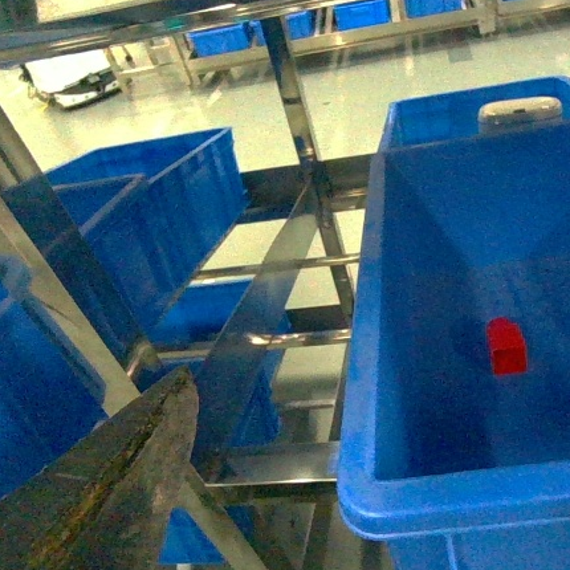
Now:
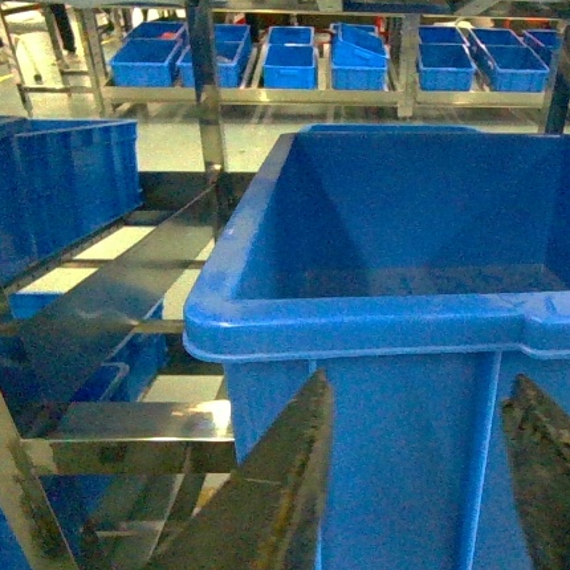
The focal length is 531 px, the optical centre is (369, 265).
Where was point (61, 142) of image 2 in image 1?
[174, 176]
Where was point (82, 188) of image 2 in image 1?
[198, 211]
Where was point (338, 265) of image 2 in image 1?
[442, 269]
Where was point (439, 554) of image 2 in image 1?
out of view
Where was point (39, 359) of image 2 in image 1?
[204, 415]
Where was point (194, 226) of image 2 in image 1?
[298, 222]
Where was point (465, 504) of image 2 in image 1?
out of view
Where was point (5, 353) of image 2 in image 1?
hidden
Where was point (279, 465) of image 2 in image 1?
on the gripper
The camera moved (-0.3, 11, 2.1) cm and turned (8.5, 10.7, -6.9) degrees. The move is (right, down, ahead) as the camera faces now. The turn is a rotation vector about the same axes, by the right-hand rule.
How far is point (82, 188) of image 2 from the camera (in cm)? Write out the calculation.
Match in image 1: (198, 211)
Lens distortion: small
Corrected for the turn = (198, 211) rotated by (-8.5, -10.7, 6.9) degrees = (86, 261)
Parallax in y = 261 − 188 = 73 px
Pixels from centre = 261 − 265 = -4 px
Depth = (focal length × move down − pixels from centre × move ahead) / parallax = (531 × 11 − (-4) × 2.1) / 73 = (5841 − (-8.4)) / 73 = 5849.4 / 73 = 80.1 cm
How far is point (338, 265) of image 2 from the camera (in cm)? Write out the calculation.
Match in image 1: (442, 269)
Lens distortion: small
Corrected for the turn = (442, 269) rotated by (-8.5, -10.7, 6.9) degrees = (337, 351)
Parallax in y = 351 − 265 = 86 px
Pixels from centre = 351 − 265 = 86 px
Depth = (focal length × move down − pixels from centre × move ahead) / parallax = (531 × 11 − 86 × 2.1) / 86 = (5841 − 180.6) / 86 = 5660.4 / 86 = 65.8 cm
